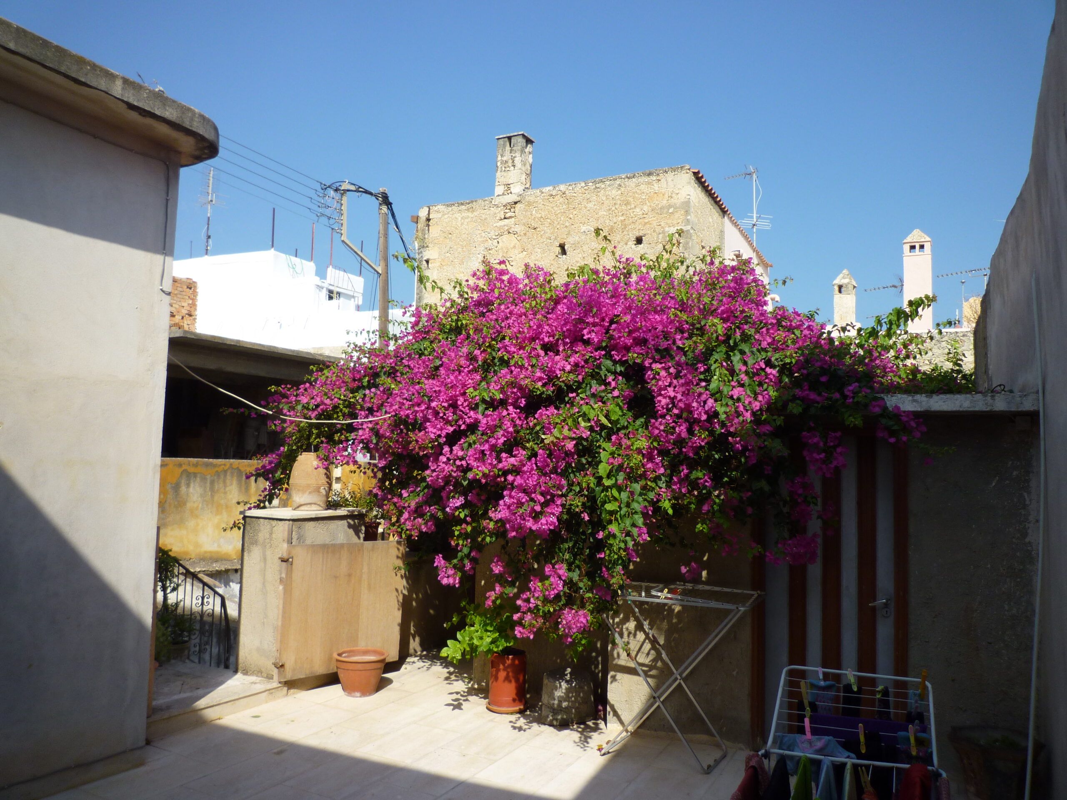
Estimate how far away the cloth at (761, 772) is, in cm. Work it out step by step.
Edge pixels: (748, 753), (766, 787)
Actual size ≈ 11.9 cm
Size in the image = √((766 - 748)² + (787 - 753)²) = 38 px
Focal length ≈ 770 px
Depth = focal length × actual size / size in the image = 770 × 11.9 / 38 = 241.1 cm
